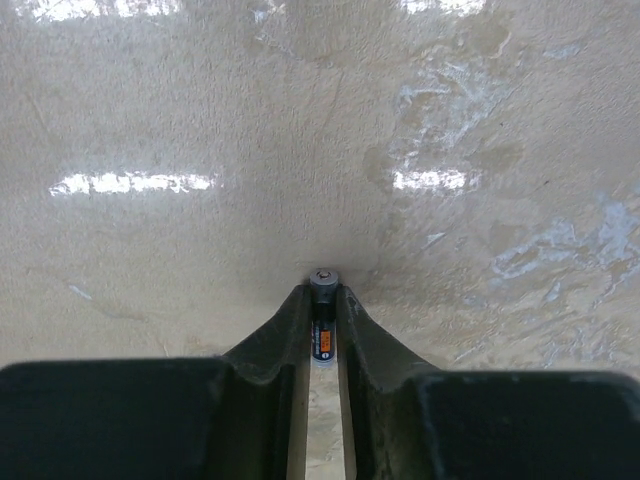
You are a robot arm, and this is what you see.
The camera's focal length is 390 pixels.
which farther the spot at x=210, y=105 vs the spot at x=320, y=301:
spot at x=320, y=301
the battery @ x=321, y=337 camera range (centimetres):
15.2
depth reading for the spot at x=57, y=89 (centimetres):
11.6
